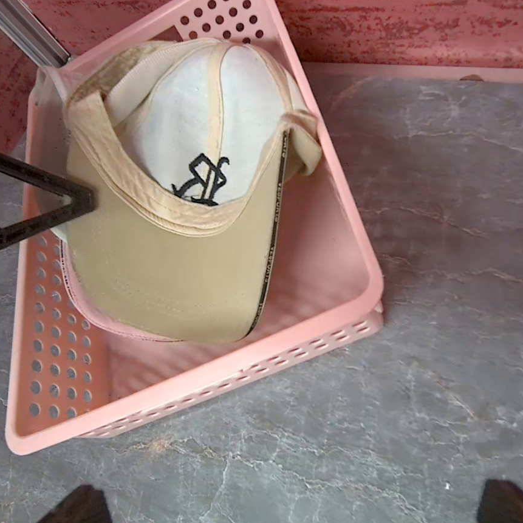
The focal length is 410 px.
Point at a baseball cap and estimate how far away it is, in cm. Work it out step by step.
Pixel: (188, 119)
Edge pixels: (188, 340), (194, 40)
Size in the image = sqrt((194 - 188)^2 + (340 - 40)^2) = 300 px
Real size: about 22.2 cm
Depth = focal length * real size / size in the image = 410 * 22.2 / 300 = 30.3 cm
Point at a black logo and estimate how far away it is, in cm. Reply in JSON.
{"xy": [208, 178], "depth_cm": 32.1}
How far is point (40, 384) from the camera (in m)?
0.29
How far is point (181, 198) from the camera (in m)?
0.32
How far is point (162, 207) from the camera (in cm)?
31.4
